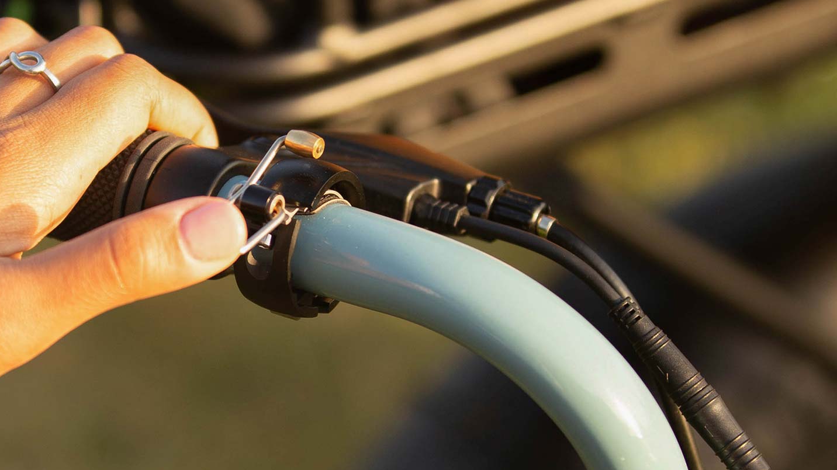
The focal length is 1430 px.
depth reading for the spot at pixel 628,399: 14.0 inches.
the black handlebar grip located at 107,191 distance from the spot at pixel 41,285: 1.9 inches.
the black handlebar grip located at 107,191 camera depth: 15.9 inches.
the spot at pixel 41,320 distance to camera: 14.4 inches.
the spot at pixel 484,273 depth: 14.2 inches.
